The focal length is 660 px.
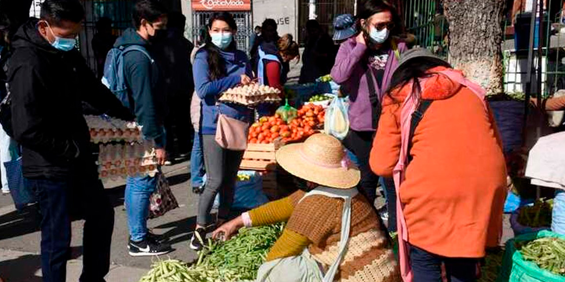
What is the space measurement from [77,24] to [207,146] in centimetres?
164

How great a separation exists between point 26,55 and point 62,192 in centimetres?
79

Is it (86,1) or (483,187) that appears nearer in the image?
(483,187)

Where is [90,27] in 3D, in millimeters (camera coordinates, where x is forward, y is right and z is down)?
(13711, -3977, -2348)

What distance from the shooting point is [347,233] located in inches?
126

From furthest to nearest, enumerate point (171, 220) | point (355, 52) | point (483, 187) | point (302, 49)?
point (302, 49), point (171, 220), point (355, 52), point (483, 187)

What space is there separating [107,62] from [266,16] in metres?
14.0

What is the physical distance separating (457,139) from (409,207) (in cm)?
40

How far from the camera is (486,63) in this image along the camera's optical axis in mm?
7293

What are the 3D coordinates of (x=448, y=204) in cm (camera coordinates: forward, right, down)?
(300, 75, 29)

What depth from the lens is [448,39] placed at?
8.17 m

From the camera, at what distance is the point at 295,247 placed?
320 centimetres

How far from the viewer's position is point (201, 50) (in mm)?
5016

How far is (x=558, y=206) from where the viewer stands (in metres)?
4.23

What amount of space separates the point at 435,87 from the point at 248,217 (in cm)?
118

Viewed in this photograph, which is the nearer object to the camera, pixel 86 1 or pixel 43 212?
pixel 43 212

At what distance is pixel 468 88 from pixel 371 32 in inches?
71.8

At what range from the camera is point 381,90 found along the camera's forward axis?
4910 millimetres

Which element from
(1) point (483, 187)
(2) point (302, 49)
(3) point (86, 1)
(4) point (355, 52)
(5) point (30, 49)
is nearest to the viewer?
(1) point (483, 187)

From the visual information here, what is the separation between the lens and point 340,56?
4977mm

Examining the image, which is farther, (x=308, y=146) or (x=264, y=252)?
(x=264, y=252)

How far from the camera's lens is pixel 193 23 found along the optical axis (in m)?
16.6

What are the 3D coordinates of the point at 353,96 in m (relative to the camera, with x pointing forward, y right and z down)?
(5.03, 0.54, -0.34)
